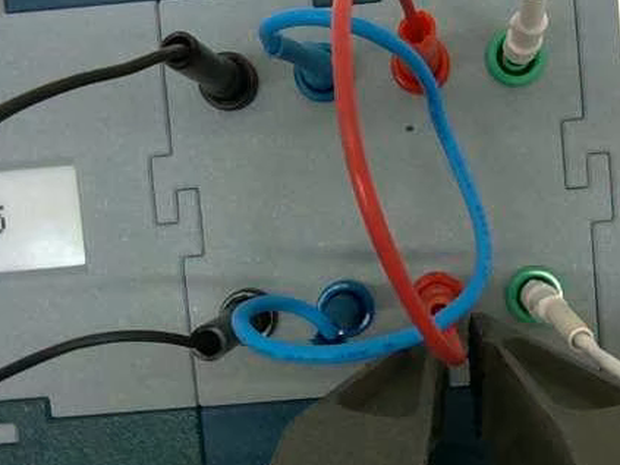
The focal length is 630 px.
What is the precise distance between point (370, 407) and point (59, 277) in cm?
10.7

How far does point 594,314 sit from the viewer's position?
0.14m

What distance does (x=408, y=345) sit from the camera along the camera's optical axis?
11.5 cm

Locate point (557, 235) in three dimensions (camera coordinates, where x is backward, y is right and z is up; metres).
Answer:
(-0.145, 0.061, -0.001)

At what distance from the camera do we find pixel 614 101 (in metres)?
0.14

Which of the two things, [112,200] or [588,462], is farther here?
[112,200]

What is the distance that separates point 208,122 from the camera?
0.16 meters

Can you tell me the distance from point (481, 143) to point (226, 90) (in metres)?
0.06

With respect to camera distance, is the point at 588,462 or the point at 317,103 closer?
the point at 588,462

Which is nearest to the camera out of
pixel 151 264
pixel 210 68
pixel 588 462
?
pixel 588 462

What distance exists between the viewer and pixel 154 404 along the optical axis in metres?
0.17

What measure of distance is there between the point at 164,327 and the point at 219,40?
72 millimetres

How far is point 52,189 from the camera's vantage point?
16.7 centimetres

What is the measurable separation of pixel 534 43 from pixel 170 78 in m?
0.09

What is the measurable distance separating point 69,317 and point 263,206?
0.06 m

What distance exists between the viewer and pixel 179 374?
0.16 metres

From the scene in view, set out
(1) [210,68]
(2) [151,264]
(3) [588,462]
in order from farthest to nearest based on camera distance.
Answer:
1. (2) [151,264]
2. (1) [210,68]
3. (3) [588,462]

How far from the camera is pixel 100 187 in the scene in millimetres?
165

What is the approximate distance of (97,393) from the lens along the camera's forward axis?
16.7 centimetres

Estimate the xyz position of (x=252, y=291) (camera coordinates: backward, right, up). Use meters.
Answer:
(-0.159, -0.013, -0.015)

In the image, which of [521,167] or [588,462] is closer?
[588,462]

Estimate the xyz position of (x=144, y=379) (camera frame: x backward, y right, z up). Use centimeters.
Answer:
(-16.5, -4.0, -3.7)
